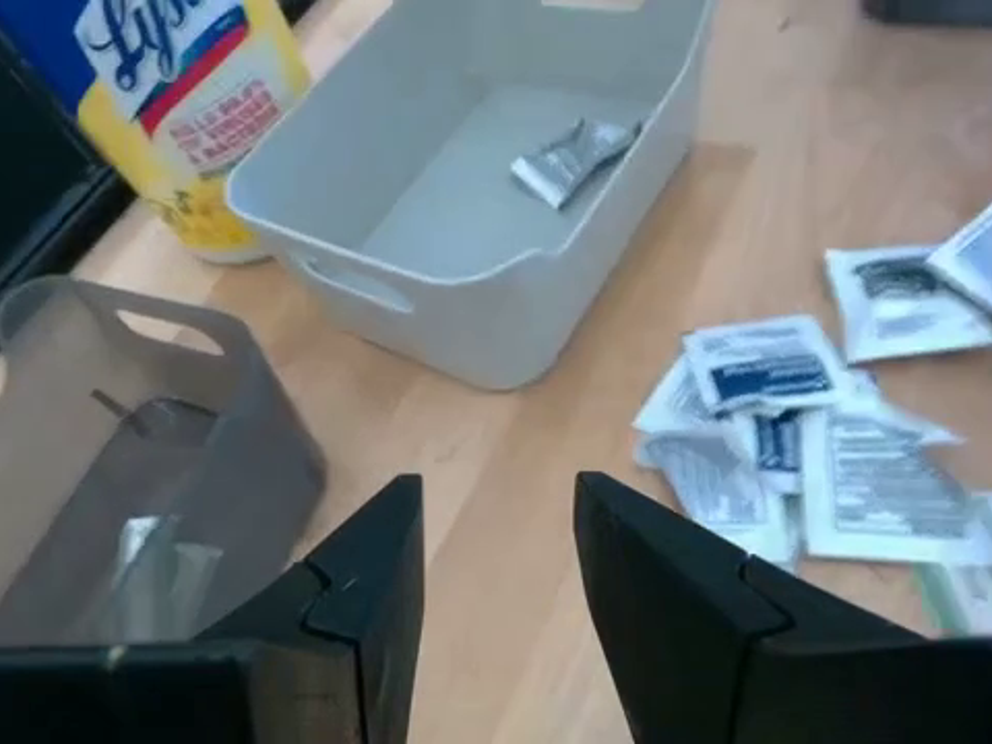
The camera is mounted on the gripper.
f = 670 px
What would you say the width of the white printed packet at <767, 364> is? Tell me briefly.
Answer: It measures about 4.9 cm.
